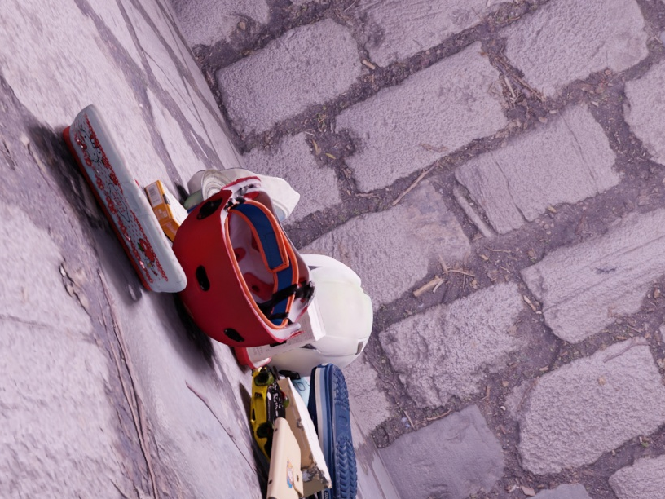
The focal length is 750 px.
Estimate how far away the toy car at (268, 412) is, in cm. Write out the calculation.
Edges: (271, 367), (263, 455)
Physical size ≈ 12.0 cm
Size in pixels = √((271 - 263)² + (455 - 367)²) = 88 px
Depth = focal length · physical size / size in pixels = 750 · 12.0 / 88 = 102.3 cm
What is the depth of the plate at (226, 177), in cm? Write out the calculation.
Edges: (187, 185), (299, 199)
Physical size ≈ 20.8 cm
Size in pixels = √((299 - 187)² + (199 - 185)²) = 113 px
Depth = focal length · physical size / size in pixels = 750 · 20.8 / 113 = 138.1 cm
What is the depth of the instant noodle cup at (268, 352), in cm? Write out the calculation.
Edges: (237, 363), (319, 310)
Physical size ≈ 14.9 cm
Size in pixels = √((319 - 237)² + (363 - 310)²) = 98 px
Depth = focal length · physical size / size in pixels = 750 · 14.9 / 98 = 114.0 cm
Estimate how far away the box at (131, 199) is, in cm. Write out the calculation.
Edges: (77, 115), (173, 292)
Physical size ≈ 21.2 cm
Size in pixels = √((173 - 77)² + (292 - 115)²) = 201 px
Depth = focal length · physical size / size in pixels = 750 · 21.2 / 201 = 79.1 cm
